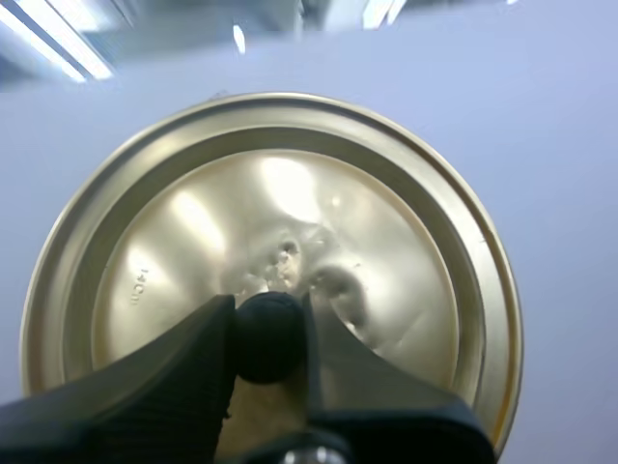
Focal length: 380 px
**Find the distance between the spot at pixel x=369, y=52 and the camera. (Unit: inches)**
12.0 in

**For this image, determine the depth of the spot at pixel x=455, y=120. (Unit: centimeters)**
30.7 cm

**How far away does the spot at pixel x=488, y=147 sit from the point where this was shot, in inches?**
12.0 in

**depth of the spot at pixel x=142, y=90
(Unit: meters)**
0.276 m

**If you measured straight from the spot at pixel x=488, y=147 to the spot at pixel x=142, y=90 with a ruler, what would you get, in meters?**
0.272 m

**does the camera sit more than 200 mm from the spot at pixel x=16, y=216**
yes

